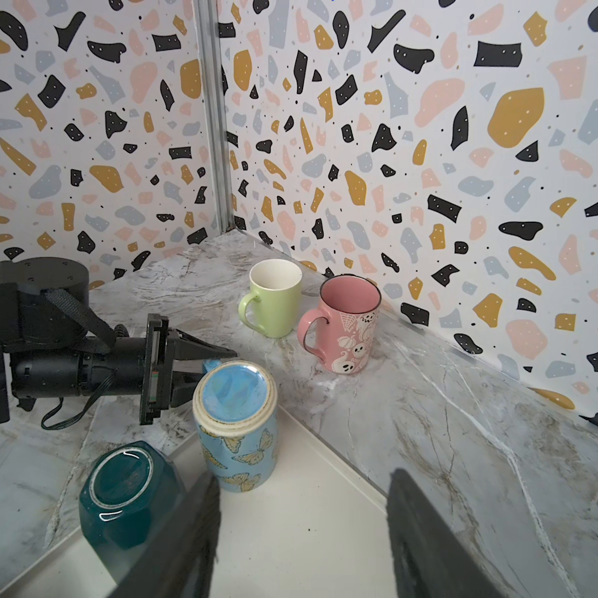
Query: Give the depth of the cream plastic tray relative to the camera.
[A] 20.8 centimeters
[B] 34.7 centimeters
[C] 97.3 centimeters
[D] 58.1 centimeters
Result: B
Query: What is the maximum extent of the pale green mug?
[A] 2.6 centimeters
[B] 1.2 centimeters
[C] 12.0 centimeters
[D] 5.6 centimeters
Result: C
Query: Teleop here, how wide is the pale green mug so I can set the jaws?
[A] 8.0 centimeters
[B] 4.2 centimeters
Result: A
